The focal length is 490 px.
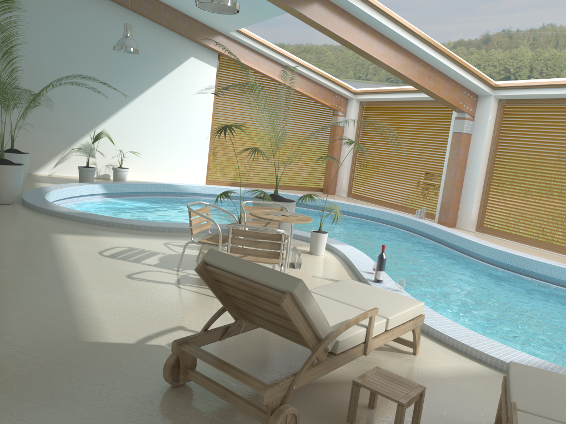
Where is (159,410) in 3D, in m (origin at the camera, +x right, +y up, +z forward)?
(-0.68, -1.09, 2.70)

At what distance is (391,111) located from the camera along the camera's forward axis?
14.3 meters

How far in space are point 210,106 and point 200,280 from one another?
369 inches

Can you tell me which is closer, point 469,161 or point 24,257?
point 24,257

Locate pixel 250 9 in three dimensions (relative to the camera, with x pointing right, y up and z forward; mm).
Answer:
(-711, 4404, 10684)

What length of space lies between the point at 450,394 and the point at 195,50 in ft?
39.0

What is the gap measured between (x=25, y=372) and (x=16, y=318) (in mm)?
878

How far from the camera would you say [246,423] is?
2684 mm

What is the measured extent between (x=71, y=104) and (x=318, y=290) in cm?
1035

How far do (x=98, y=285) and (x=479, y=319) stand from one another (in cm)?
423

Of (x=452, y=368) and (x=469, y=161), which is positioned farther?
(x=469, y=161)

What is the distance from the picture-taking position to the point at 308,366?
2617 millimetres

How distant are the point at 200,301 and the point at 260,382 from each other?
2094mm

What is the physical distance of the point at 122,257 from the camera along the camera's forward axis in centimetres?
563

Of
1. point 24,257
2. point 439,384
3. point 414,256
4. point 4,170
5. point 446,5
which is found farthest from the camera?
point 446,5

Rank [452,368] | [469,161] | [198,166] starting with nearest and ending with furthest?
[452,368]
[469,161]
[198,166]

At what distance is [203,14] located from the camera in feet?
39.7

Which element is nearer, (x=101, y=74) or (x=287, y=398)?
(x=287, y=398)

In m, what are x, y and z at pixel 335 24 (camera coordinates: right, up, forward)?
(0.97, 3.45, 9.06)

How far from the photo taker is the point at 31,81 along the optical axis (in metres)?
11.5

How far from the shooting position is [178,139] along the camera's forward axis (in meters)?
13.4

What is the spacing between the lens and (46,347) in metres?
3.27

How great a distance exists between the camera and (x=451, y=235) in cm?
1011
